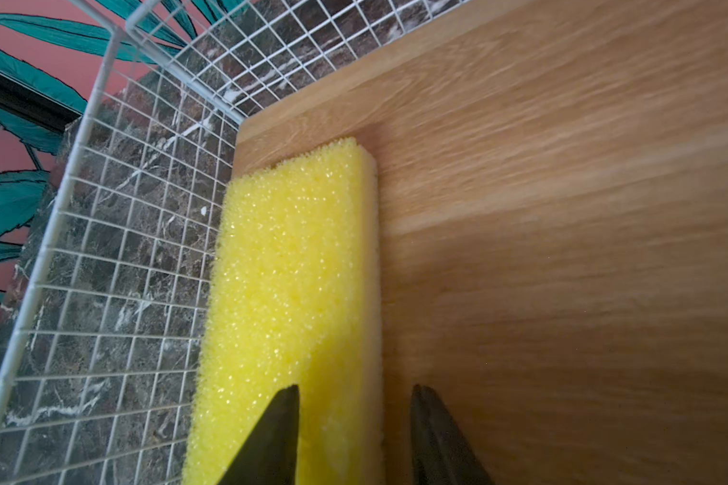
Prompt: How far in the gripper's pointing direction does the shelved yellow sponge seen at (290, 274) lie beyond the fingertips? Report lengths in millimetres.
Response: ~35 millimetres.

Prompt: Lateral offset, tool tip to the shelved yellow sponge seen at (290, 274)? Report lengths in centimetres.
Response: Left by 2.1 centimetres.

